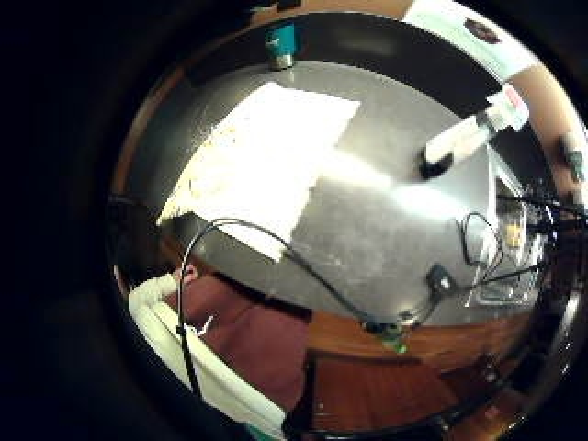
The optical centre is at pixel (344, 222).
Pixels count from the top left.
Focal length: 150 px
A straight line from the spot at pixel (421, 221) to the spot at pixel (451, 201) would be 9.6 cm long.
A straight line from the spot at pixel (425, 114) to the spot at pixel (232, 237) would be 54.7 cm long.
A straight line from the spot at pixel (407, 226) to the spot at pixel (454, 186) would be 16.4 cm long.
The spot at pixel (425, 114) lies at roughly 29.5 cm from the camera.
